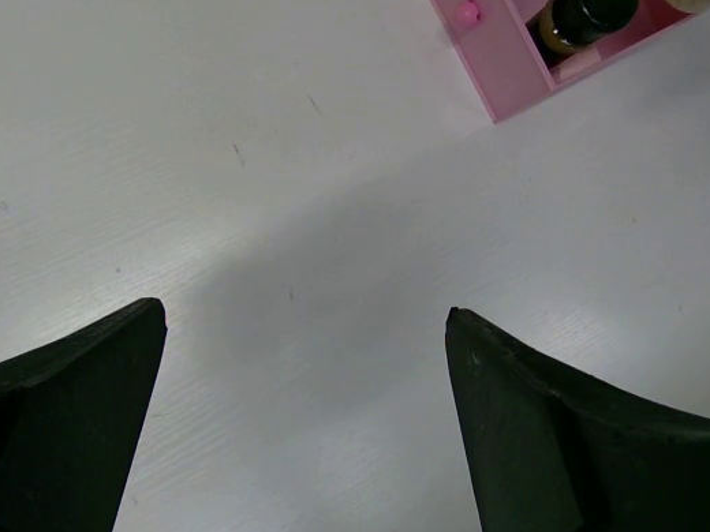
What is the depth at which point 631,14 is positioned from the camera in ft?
1.003

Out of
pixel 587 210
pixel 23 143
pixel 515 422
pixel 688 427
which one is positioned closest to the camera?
pixel 688 427

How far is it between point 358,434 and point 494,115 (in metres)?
0.249

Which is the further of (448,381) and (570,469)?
(448,381)

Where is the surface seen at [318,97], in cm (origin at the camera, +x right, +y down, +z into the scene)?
(-2.6, -11.8, 37.1)

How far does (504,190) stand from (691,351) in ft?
0.656

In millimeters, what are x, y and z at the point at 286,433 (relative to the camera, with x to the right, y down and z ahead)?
(-46, 112, 359)

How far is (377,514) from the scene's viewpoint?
372 mm

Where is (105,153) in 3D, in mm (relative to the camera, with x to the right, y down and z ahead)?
(-162, -73, 337)

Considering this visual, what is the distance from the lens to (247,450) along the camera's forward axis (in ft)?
1.157

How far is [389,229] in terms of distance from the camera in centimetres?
38.0

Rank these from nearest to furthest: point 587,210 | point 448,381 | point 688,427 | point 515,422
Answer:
1. point 688,427
2. point 515,422
3. point 448,381
4. point 587,210

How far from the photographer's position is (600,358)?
416 millimetres

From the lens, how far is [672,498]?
5.8 centimetres

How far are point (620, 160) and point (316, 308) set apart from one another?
10.45 inches

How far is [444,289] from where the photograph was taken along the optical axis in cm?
38.9

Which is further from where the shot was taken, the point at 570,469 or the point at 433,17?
the point at 433,17

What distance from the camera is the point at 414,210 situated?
0.385 meters

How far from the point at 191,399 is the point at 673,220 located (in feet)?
1.278

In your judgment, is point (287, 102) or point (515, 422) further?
point (287, 102)

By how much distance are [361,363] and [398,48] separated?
0.227m

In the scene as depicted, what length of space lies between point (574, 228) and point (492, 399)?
1.108ft

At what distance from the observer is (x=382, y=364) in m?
0.376
